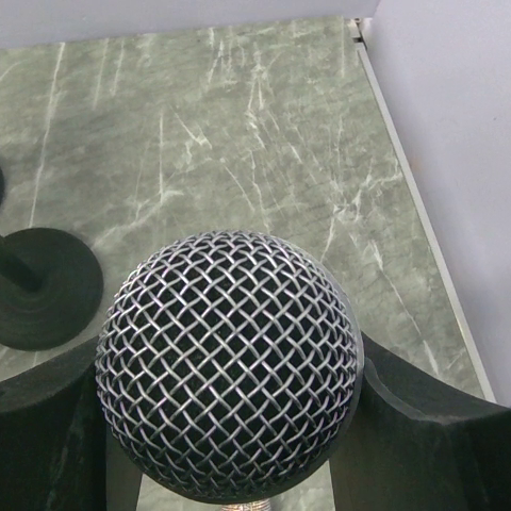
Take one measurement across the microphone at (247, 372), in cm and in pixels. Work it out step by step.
True size ≈ 5.0 cm
Opposite edges: (105, 325), (354, 408)
Apparent size = sqrt((354 - 105)^2 + (408 - 325)^2) = 262 px
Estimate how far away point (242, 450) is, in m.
0.08
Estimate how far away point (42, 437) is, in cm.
6.8
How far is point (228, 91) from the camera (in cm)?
50.2
